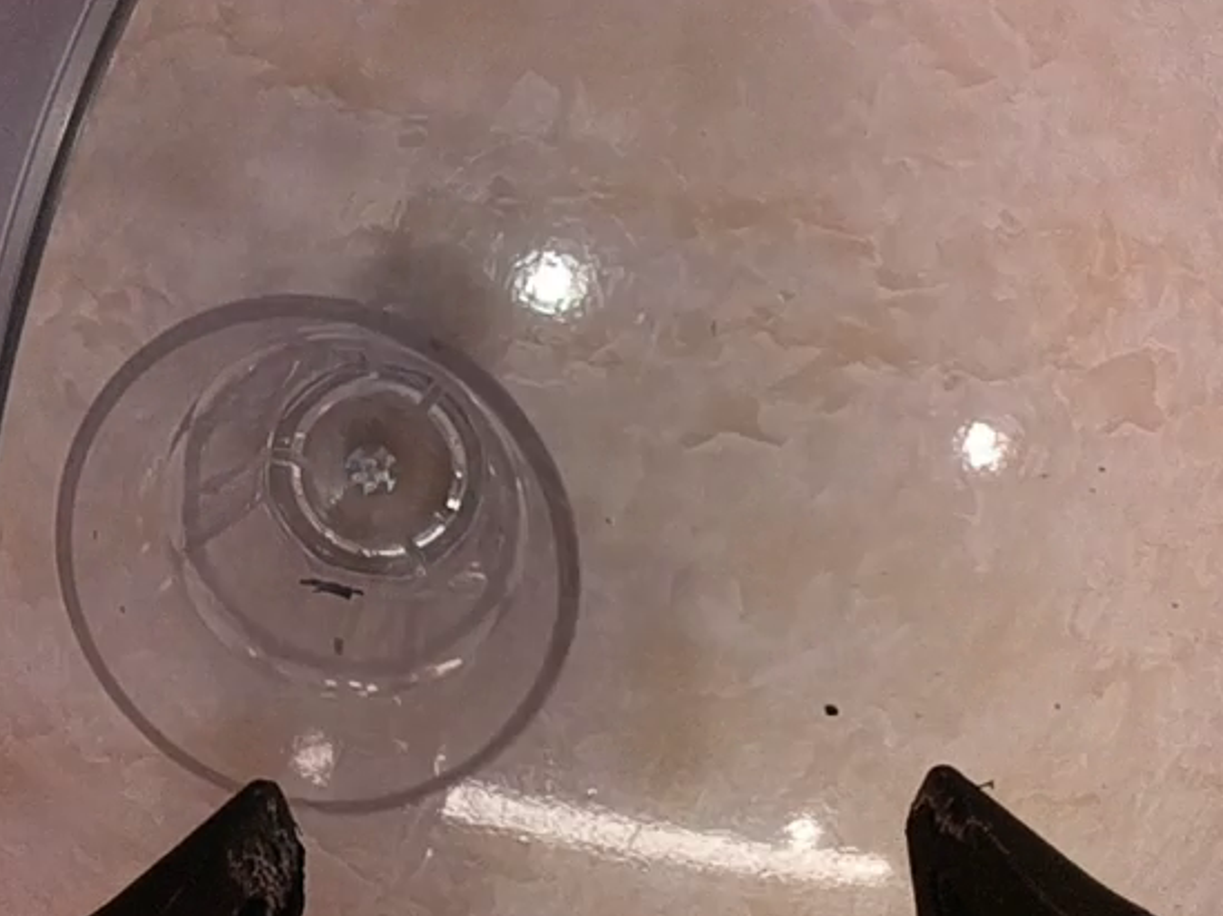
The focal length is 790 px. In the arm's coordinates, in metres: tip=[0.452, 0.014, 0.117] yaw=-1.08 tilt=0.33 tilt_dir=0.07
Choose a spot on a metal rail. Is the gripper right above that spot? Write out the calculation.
Metal rail: at (14, 266)
Going straight down, the gripper lands at: (535, 562)
Offset right in the picture ~ -0.157 m
Offset up in the picture ~ 0.091 m
Picture right, in the arm's axes = (cos(yaw), sin(yaw)) = (cos(-1.08), sin(-1.08)) = (0.471, -0.882)
Picture up, in the arm's axes = (-sin(yaw), cos(yaw)) = (0.882, 0.471)
Move = offset right * picture right + offset up * picture up = -0.157 * (0.471, -0.882) + 0.091 * (0.882, 0.471) = (0.006, 0.181) m
New position = tip + move = (0.452, 0.014) + (0.006, 0.181) = (0.458, 0.195) m
Distance to move = sqrt(0.006**2 + 0.181**2) = 0.181 m
Lined up (within 0.02 m)? 0.181 >= 0.02, so no
